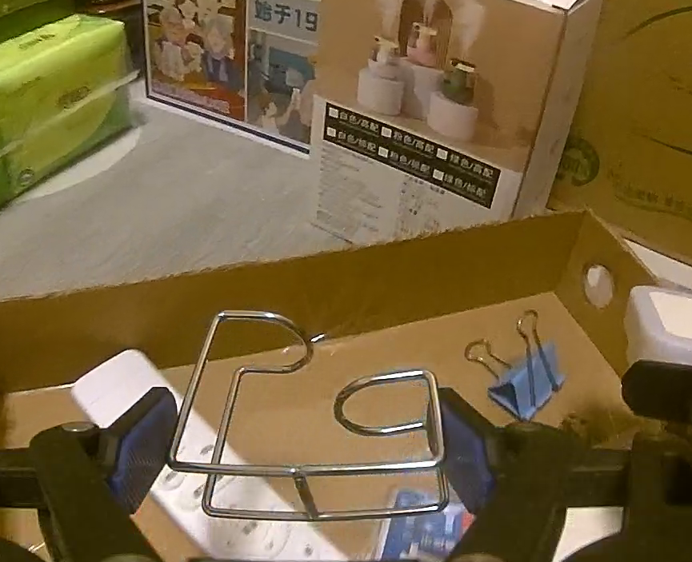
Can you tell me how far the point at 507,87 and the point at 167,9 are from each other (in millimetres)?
309

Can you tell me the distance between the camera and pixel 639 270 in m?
0.290

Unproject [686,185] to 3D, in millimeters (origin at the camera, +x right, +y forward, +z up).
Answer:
(244, 372, 65)

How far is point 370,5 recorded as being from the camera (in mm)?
280

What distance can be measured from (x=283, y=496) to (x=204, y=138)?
31.2 cm

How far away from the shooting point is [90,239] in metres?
0.356

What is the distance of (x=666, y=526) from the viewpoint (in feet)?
0.213

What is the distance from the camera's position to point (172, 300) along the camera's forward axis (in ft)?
0.845

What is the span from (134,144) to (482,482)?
417mm

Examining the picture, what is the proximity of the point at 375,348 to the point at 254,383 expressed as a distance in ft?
0.219

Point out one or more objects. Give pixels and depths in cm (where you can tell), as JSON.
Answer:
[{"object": "white power strip", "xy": [234, 482]}, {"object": "bent wire rack", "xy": [299, 470]}, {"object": "open cardboard box", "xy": [289, 276], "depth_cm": 27.3}, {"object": "blue binder clip", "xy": [523, 374], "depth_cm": 28.5}]

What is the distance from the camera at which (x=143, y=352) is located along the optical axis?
0.271 m

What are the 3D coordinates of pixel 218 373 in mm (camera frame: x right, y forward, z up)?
(-63, 287, -46)

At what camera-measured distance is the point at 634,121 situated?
14.47 inches

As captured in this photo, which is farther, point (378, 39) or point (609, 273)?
point (609, 273)

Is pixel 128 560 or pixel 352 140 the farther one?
pixel 352 140

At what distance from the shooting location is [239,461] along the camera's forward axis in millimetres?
249

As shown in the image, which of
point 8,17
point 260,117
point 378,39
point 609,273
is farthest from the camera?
point 260,117
